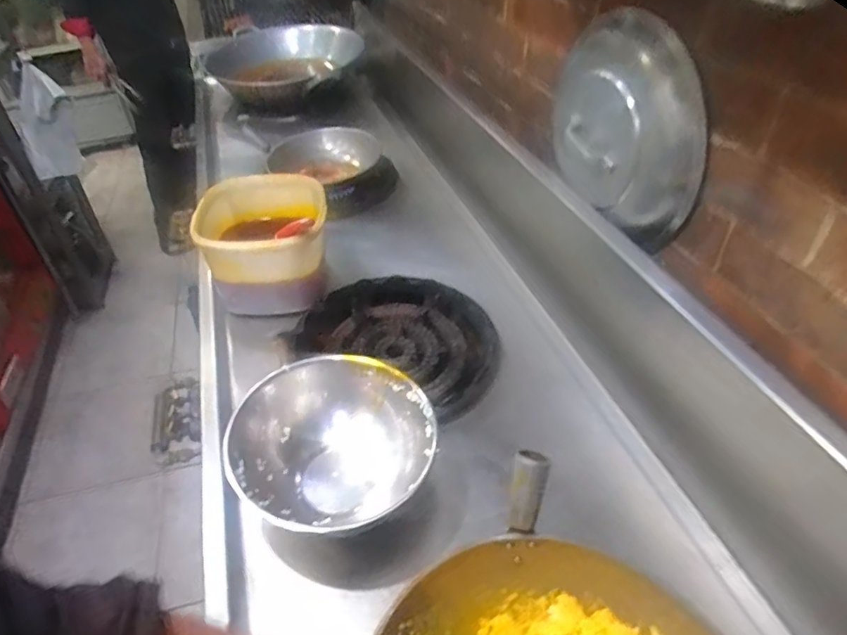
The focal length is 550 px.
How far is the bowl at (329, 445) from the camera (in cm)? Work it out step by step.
Edge pixels: (223, 444), (438, 444)
True span: about 27.9 cm
Span in pixels = 438 - 223 = 215 px
Depth = focal length * true span / span in pixels = 550 * 27.9 / 215 = 71.4 cm
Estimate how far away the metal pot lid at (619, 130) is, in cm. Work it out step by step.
Edge pixels: (642, 8), (643, 249)
True span: about 33.8 cm
Span in pixels = sqrt((643 - 642)^2 + (249 - 8)^2) = 241 px
Depth = focal length * true span / span in pixels = 550 * 33.8 / 241 = 77.1 cm
